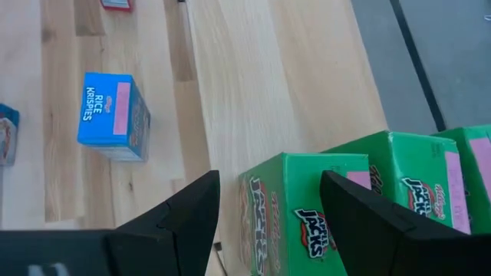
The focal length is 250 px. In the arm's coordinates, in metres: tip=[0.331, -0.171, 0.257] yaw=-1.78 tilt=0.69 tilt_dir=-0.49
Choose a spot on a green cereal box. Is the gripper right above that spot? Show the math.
Green cereal box: pixel (471, 137)
Where the gripper would land: (271, 182)
Gap right in the picture ≈ 0.113 m
Gap up in the picture ≈ 0.028 m
Picture right, in the arm's axes = (cos(yaw), sin(yaw)) = (cos(-1.78), sin(-1.78)) = (-0.208, -0.978)
Picture up, in the arm's axes = (-sin(yaw), cos(yaw)) = (0.978, -0.208)
Move = gap right · picture right + gap up · picture up = 0.113 · (-0.208, -0.978) + 0.028 · (0.978, -0.208) = (0.004, -0.116) m
New position = tip + move = (0.331, -0.171) + (0.004, -0.116) = (0.335, -0.287) m
Length of the move = √(0.004² + (-0.116)²) = 0.116 m
Lined up (within 0.02 m)? 0.116 ≥ 0.02, so no
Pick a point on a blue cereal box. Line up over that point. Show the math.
Blue cereal box: pixel (115, 114)
Where the gripper would land: (271, 182)
Gap right in the picture ≈ -0.111 m
Gap up in the picture ≈ 0.079 m
Picture right, in the arm's axes = (cos(yaw), sin(yaw)) = (cos(-1.78), sin(-1.78)) = (-0.208, -0.978)
Picture up, in the arm's axes = (-sin(yaw), cos(yaw)) = (0.978, -0.208)
Move = gap right · picture right + gap up · picture up = -0.111 · (-0.208, -0.978) + 0.079 · (0.978, -0.208) = (0.100, 0.092) m
New position = tip + move = (0.331, -0.171) + (0.100, 0.092) = (0.431, -0.079) m
Length of the move = √(0.100² + 0.092²) = 0.136 m
Already lined up (within 0.02 m)? 0.136 ≥ 0.02, so no
